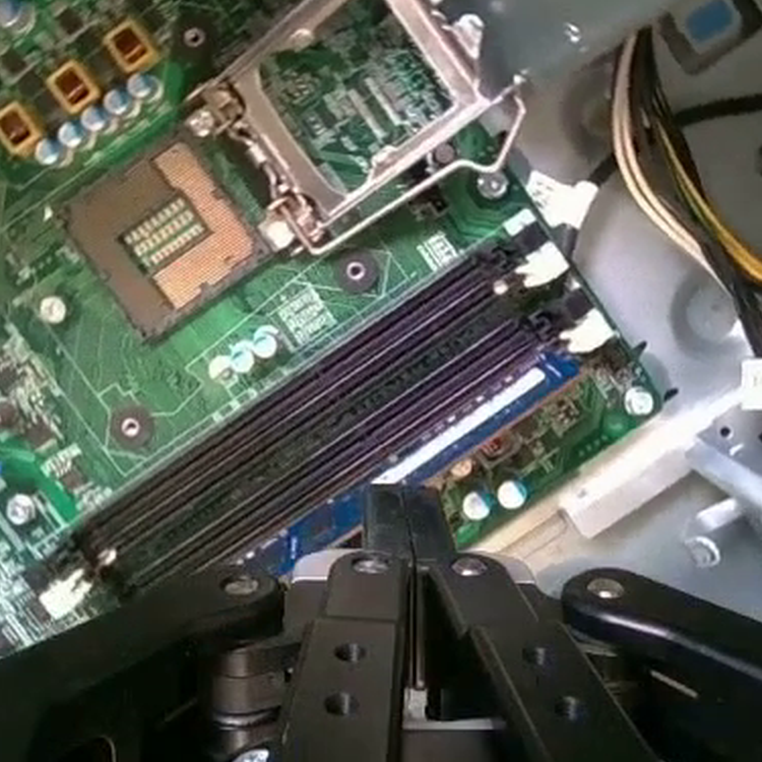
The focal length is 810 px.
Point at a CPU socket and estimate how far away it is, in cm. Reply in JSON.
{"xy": [171, 222], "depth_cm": 21.6}
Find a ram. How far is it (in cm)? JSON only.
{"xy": [476, 431], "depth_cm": 19.2}
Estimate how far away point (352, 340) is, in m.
0.213
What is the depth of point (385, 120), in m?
0.214
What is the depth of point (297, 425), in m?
0.216
